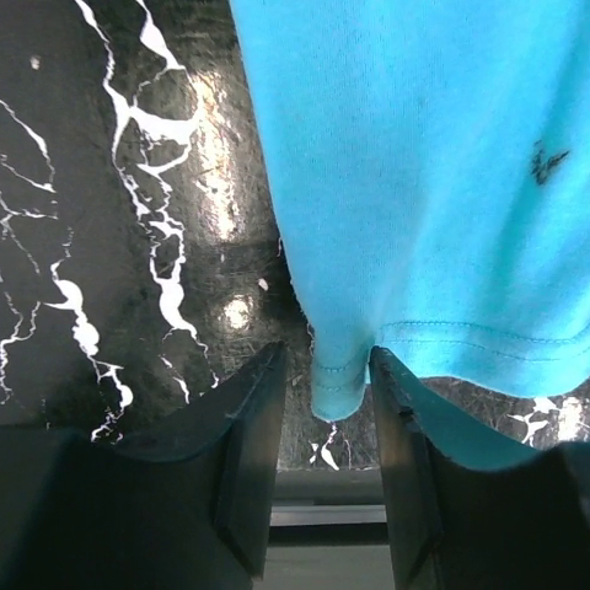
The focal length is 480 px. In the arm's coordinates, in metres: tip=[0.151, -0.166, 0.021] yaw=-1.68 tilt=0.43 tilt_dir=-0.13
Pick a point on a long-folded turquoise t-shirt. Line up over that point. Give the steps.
Long-folded turquoise t-shirt: at (497, 172)
Where the gripper would land: (327, 359)
Gap right in the picture ≈ 0.046 m
Gap up in the picture ≈ 0.057 m
Picture right, in the arm's axes = (cos(yaw), sin(yaw)) = (cos(-1.68), sin(-1.68)) = (-0.109, -0.994)
Picture up, in the arm's axes = (-sin(yaw), cos(yaw)) = (0.994, -0.109)
Move = gap right × picture right + gap up × picture up = 0.046 × (-0.109, -0.994) + 0.057 × (0.994, -0.109) = (0.052, -0.052) m
New position = tip + move = (0.151, -0.166) + (0.052, -0.052) = (0.203, -0.218) m
Distance to move = √(0.052² + (-0.052)²) = 0.074 m
Lined up before the move (within 0.02 m)? 0.074 ≥ 0.02, so no
